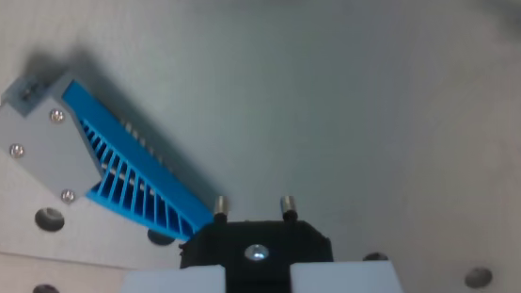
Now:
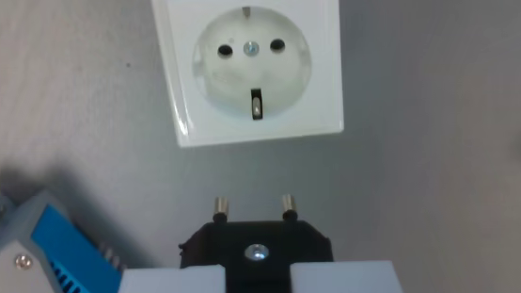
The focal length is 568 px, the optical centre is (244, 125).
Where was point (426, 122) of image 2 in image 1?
out of view
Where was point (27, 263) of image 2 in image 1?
[60, 117]
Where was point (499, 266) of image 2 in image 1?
[467, 116]
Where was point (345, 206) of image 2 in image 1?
[327, 68]
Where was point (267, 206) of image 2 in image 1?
[260, 74]
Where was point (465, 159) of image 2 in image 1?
[425, 15]
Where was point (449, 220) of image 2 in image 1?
[417, 75]
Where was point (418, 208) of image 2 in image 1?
[389, 65]
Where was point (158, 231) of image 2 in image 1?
[168, 104]
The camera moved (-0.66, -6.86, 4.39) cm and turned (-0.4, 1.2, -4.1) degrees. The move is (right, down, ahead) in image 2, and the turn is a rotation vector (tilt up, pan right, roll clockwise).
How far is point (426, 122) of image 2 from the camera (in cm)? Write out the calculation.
Match in image 1: out of view, so can't triangulate
Depth by eye ~ 24.9 cm
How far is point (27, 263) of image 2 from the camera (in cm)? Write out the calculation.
Match in image 1: (60, 117)
Lens distortion: small
Corrected for the turn = (60, 117) rotated by (0.4, -1.2, 4.1) degrees = (48, 99)
Parallax in y = 99 - 263 = -164 px
Pixels from centre = 99 - 125 = -26 px
Depth = (focal length * move down - pixels from centre * move ahead) / parallax = (568 * (-6.86) - (-26) * 4.39) / (-164) = (-3896.48 - (-114.14)) / (-164) = -3782.34 / (-164) = 23.1 cm
